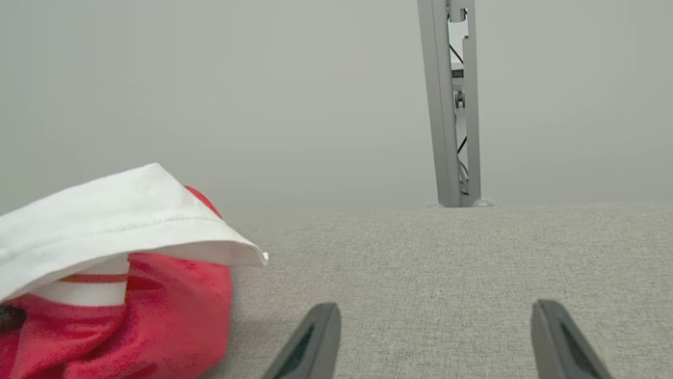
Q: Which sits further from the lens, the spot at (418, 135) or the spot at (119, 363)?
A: the spot at (418, 135)
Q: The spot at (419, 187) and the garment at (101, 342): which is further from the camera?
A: the spot at (419, 187)
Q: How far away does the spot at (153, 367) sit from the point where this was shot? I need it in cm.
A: approximately 21.7 cm
